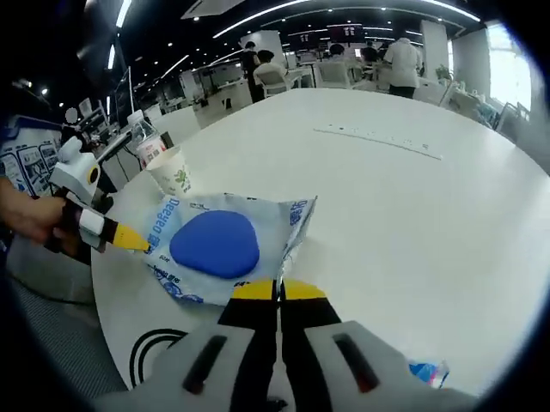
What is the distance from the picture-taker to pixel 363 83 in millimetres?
1902

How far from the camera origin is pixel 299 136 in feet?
1.259

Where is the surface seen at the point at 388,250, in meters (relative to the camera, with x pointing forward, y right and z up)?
(0.156, 0.112, -0.049)

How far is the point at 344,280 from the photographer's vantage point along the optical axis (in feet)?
0.483

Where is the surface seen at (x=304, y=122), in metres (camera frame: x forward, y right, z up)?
(0.447, 0.070, 0.214)

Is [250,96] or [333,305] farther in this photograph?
[250,96]

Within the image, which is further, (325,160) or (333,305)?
(325,160)

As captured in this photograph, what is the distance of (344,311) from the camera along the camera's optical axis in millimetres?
126

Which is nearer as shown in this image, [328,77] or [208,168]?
[208,168]

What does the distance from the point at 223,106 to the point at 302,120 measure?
4.763m

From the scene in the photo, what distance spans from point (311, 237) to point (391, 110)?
543 millimetres

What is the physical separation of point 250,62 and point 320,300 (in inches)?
147.46

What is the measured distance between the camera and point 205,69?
3.901 metres

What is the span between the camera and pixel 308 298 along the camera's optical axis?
8.6 centimetres

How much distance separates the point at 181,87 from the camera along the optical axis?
396.8cm

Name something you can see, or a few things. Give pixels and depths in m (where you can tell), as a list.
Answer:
- cup [176, 176]: 0.259 m
- pack [219, 245]: 0.174 m
- small blue packet [425, 371]
- thin strip [378, 137]: 0.325 m

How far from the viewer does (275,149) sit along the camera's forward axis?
35.6 cm

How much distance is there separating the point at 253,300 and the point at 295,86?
313.8 centimetres
